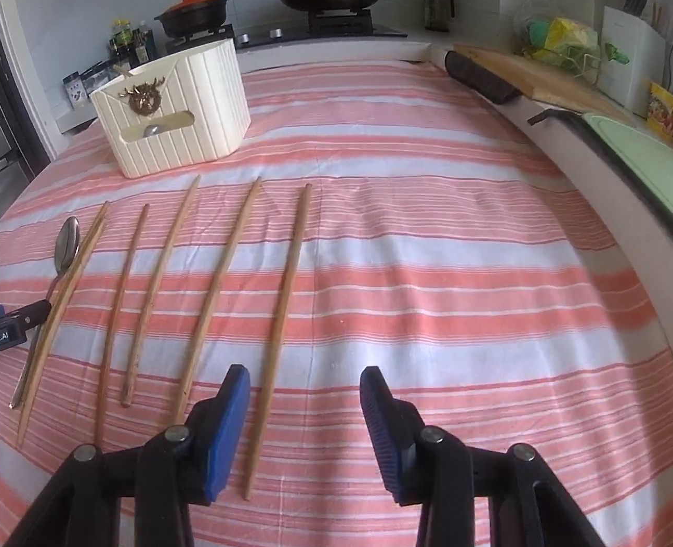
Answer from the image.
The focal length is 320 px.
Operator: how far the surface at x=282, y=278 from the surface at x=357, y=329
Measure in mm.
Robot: 61
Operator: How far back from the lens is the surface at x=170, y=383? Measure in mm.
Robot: 154
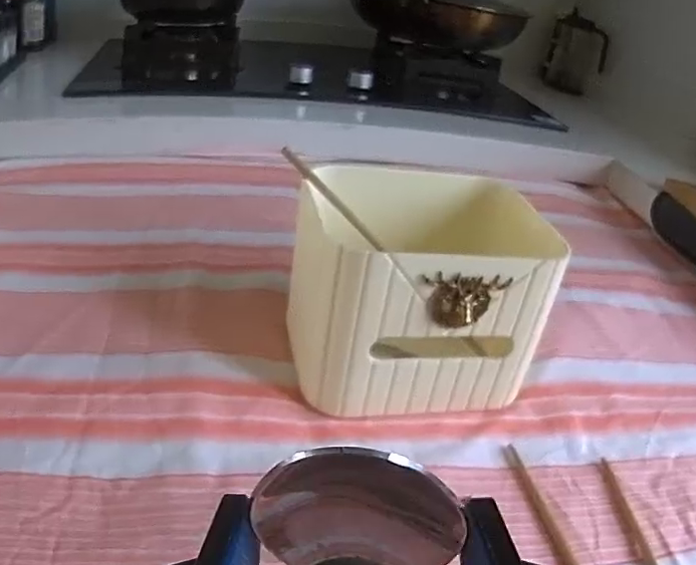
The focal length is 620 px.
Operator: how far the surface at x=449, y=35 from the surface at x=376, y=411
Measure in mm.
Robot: 713
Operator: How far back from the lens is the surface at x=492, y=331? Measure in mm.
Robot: 383
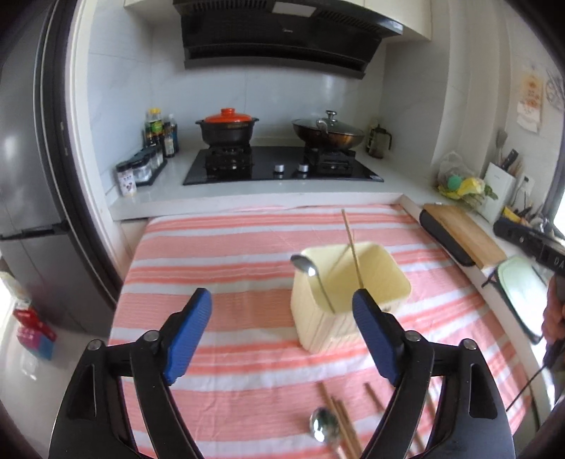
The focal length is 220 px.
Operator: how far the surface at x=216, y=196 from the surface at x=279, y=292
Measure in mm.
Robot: 338
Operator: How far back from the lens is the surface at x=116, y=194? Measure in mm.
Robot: 570
